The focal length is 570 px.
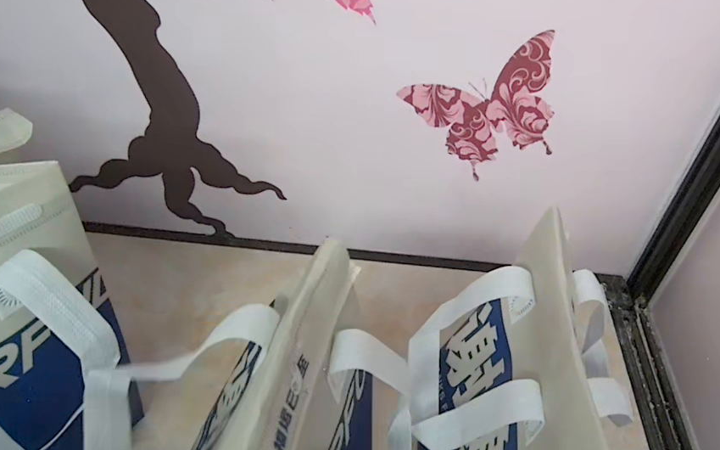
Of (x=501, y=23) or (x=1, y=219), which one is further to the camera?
(x=501, y=23)

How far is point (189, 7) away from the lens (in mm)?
591

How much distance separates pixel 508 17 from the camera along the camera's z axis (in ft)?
1.824

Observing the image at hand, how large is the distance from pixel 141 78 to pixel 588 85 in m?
0.470

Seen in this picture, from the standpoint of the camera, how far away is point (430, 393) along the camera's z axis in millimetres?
448

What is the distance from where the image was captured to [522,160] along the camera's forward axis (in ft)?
2.169

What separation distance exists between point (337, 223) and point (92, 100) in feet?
0.939

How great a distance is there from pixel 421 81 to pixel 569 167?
207mm

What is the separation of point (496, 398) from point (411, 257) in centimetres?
41.9

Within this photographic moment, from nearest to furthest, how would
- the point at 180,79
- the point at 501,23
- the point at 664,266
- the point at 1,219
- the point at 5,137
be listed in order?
the point at 1,219 → the point at 5,137 → the point at 501,23 → the point at 180,79 → the point at 664,266

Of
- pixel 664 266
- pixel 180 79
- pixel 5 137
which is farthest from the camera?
pixel 664 266

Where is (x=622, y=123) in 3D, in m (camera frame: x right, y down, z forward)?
(0.303, -0.110, 0.613)

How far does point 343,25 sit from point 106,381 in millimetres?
357

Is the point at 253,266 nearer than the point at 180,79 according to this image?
No

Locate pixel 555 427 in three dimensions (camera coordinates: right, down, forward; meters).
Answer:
(0.118, 0.113, 0.324)

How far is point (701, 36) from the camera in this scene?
1.763ft

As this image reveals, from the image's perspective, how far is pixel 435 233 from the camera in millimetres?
748

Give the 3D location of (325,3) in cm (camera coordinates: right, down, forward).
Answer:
(-2.7, -19.8, 57.1)

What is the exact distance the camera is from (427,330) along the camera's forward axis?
46.4 centimetres

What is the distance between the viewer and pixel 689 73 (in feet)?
1.854

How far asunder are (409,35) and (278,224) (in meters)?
0.294

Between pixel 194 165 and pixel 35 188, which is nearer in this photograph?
pixel 35 188

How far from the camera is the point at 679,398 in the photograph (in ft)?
2.116
